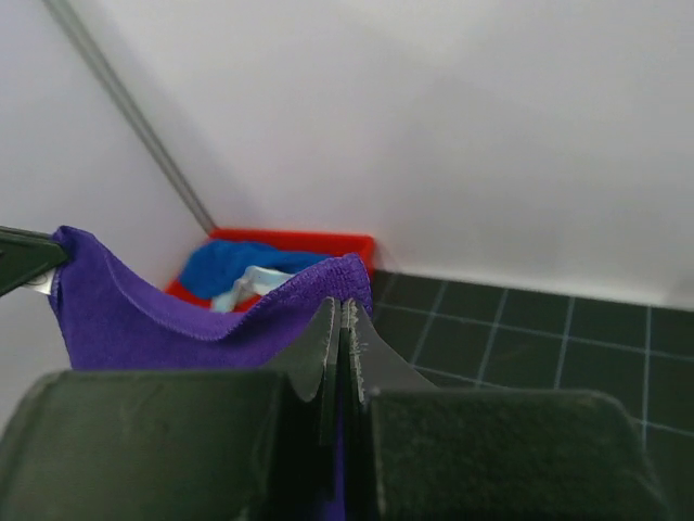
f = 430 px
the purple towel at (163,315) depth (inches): 8.6
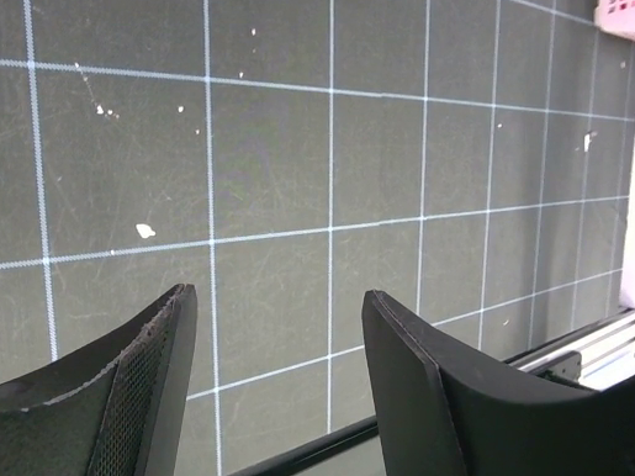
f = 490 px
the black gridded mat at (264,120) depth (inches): 13.5
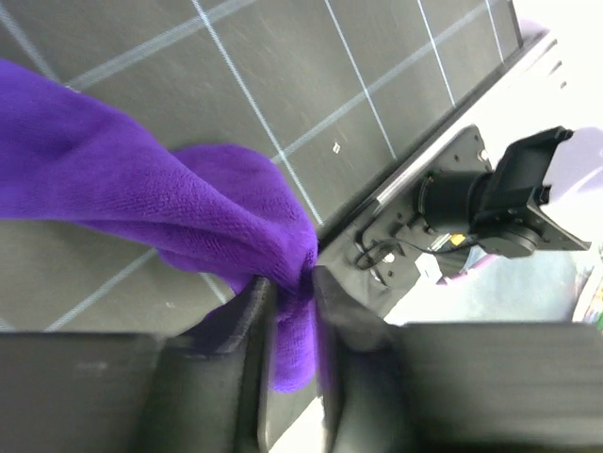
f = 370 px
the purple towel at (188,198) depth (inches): 5.8
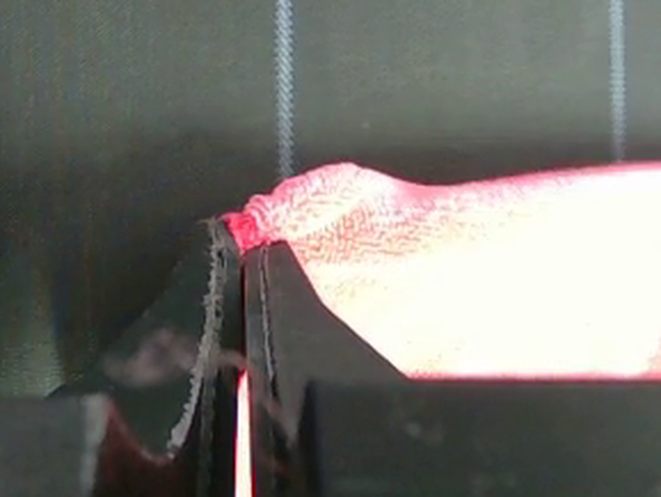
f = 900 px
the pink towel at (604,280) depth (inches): 9.5
